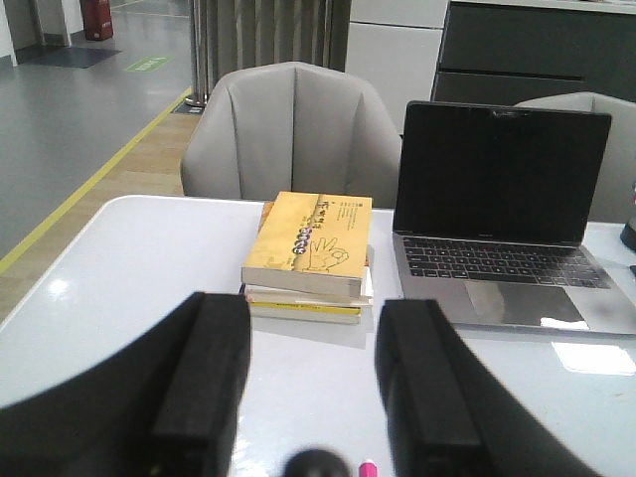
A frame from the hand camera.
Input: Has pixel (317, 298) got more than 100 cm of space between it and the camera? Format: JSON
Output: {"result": false}
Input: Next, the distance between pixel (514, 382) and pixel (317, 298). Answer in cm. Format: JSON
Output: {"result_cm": 23.5}
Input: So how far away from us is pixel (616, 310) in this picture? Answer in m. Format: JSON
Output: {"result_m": 0.638}
